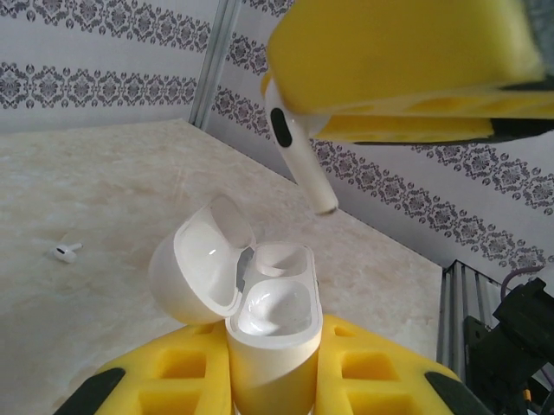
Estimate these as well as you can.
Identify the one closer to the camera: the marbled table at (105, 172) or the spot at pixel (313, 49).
the spot at pixel (313, 49)
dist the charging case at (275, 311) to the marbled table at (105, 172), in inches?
Looks like 21.3 inches.
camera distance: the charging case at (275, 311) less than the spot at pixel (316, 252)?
yes
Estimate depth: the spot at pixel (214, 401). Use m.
Looks like 0.055 metres.
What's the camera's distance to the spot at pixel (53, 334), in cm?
Depth: 29.3 centimetres.
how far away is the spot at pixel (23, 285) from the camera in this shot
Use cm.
It's roughly 32.2 centimetres from the lens.
